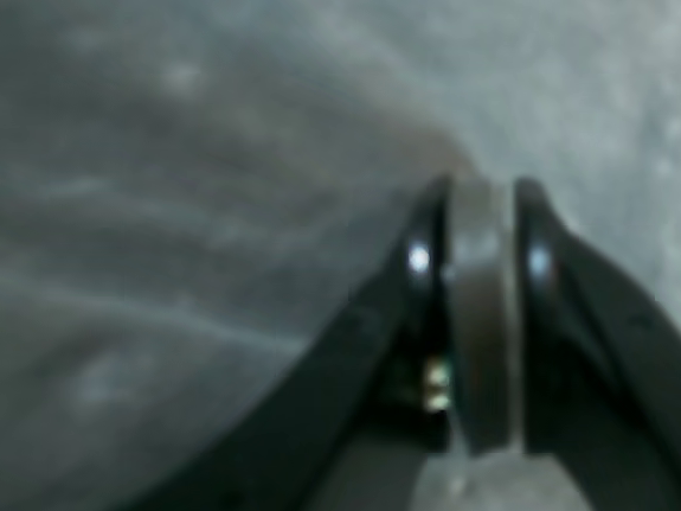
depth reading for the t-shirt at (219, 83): 11.6 cm.
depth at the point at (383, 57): 11.9 cm.
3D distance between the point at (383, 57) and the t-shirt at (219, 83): 2.8 cm.
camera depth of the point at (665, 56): 12.2 cm.
